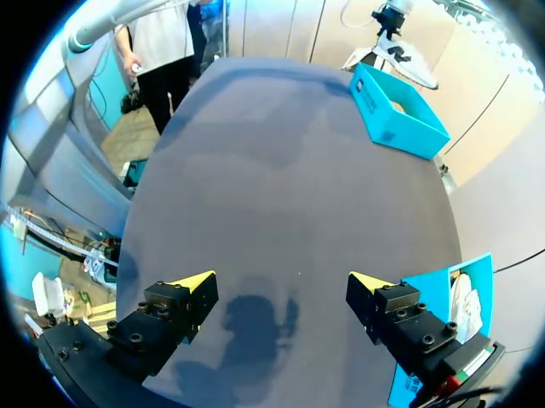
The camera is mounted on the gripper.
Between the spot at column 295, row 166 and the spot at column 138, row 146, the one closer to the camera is the spot at column 295, row 166.
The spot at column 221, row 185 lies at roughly 386 mm from the camera.
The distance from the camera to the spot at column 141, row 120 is 1578 mm.
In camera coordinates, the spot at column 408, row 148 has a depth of 471 mm.
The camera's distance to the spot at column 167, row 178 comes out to 387 mm.
